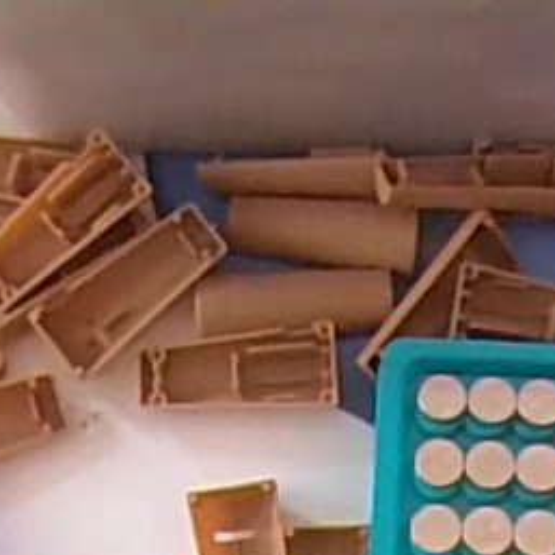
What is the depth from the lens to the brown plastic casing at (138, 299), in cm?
30.7
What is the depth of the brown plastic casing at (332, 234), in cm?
31.3
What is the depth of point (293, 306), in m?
0.304
